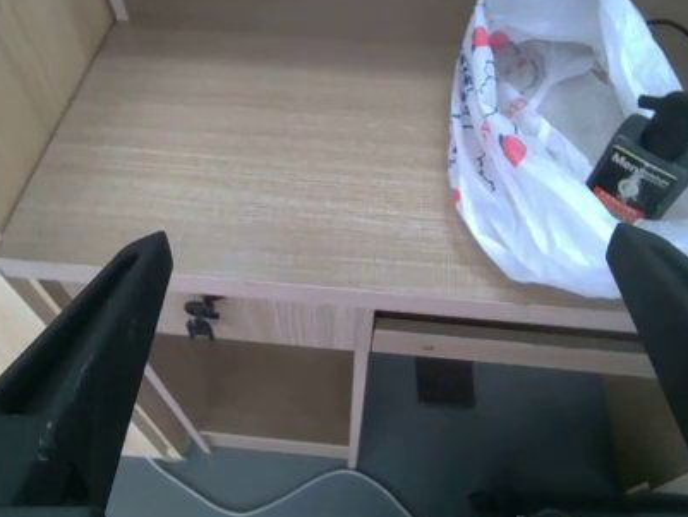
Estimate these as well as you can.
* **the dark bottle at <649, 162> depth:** 0.403 meters
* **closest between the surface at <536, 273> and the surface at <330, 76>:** The surface at <536, 273>
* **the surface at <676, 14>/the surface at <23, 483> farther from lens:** The surface at <676, 14>
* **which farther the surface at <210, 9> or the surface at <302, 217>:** The surface at <210, 9>
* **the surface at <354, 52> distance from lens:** 0.609 meters
